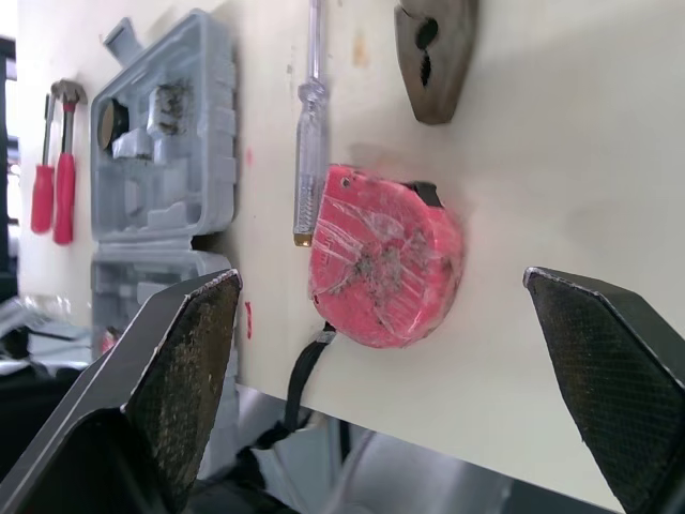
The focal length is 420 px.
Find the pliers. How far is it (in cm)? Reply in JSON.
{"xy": [434, 55], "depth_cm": 12.9}
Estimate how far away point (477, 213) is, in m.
0.13
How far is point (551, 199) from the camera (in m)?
0.12
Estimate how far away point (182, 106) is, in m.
0.26
